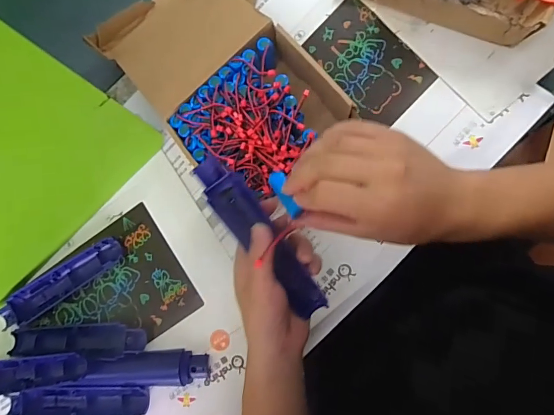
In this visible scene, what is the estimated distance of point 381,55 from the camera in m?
0.454

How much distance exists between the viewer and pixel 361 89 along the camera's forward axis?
452mm

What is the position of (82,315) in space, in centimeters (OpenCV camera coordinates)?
(-22.5, 12.5, 45.5)

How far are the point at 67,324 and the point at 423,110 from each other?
0.471m

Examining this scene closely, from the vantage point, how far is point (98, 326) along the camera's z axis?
44.3cm

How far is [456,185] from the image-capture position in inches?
10.86

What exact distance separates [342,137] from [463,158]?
0.699 feet

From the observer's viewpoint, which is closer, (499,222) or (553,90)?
(499,222)

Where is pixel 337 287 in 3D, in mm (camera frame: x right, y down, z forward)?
(65, 86, 425)

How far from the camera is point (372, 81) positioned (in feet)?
1.479

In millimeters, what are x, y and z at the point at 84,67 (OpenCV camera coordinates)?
(-250, -182, 511)

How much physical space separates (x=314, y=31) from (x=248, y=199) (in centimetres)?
24.6

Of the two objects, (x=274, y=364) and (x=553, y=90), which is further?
(x=553, y=90)

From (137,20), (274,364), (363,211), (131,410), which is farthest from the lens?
(137,20)

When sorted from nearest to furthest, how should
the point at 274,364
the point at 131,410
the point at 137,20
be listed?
the point at 274,364 < the point at 131,410 < the point at 137,20

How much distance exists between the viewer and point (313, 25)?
1.534 ft

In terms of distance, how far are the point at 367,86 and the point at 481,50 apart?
128 millimetres

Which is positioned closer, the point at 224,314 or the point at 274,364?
the point at 274,364

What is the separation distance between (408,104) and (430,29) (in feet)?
0.293

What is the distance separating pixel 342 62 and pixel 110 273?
1.196 feet

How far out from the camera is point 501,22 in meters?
0.390

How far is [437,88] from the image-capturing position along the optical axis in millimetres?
440

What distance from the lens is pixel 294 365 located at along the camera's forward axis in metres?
0.351
